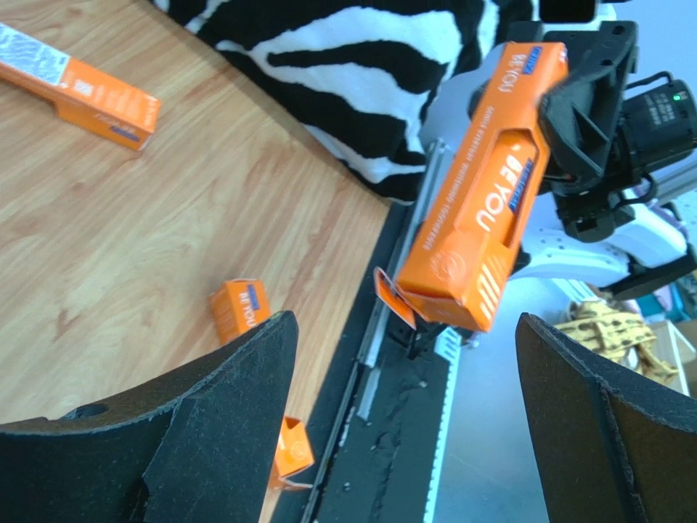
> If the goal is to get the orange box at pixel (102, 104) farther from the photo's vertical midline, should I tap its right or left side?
right
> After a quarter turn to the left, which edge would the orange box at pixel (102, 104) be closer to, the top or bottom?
bottom
